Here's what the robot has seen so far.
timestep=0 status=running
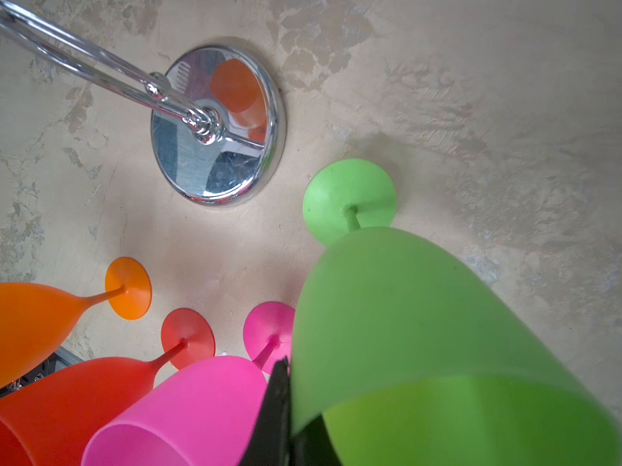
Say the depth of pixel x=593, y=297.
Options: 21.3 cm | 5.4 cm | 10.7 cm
21.3 cm
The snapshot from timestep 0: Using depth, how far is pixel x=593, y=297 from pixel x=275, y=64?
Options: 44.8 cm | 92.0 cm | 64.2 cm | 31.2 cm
31.2 cm
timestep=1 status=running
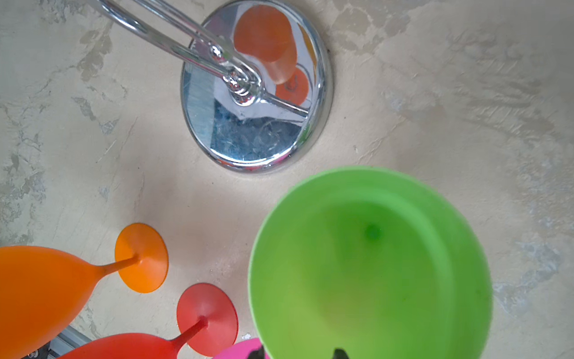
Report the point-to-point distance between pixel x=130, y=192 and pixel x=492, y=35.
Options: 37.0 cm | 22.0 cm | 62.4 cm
37.0 cm
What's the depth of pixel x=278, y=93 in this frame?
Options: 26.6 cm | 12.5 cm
26.6 cm
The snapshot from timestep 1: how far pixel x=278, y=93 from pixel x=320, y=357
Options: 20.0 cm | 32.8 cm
20.0 cm
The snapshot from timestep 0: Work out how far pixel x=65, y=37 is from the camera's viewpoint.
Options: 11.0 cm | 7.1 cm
11.0 cm
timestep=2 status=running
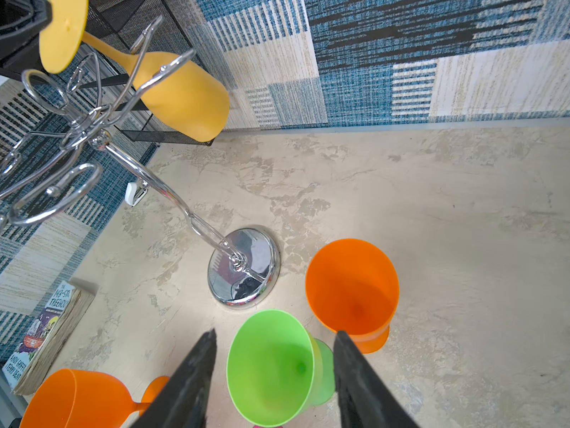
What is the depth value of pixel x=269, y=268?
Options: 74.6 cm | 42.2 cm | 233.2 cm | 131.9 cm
42.2 cm
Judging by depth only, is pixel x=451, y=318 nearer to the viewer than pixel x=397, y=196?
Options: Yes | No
Yes
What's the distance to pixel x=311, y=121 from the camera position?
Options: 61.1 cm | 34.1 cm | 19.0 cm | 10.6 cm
61.1 cm
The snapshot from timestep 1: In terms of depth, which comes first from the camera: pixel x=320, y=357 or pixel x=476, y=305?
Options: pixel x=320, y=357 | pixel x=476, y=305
pixel x=476, y=305
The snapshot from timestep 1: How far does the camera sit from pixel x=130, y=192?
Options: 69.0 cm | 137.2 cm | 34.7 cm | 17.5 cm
34.7 cm
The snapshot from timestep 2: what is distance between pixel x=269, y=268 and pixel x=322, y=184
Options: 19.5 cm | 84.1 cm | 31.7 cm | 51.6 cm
19.5 cm
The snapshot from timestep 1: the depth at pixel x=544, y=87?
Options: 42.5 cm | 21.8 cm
21.8 cm
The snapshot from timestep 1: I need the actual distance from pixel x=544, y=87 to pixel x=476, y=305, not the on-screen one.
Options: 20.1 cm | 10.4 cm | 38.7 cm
20.1 cm
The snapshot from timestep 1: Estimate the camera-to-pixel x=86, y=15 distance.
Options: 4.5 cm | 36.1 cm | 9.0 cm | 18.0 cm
36.1 cm
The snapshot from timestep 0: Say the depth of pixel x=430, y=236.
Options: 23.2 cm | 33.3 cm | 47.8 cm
23.2 cm
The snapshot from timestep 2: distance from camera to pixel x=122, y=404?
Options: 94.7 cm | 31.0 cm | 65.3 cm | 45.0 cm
31.0 cm
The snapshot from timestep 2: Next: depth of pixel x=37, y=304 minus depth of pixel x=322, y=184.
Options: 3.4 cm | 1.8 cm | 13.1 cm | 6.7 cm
13.1 cm
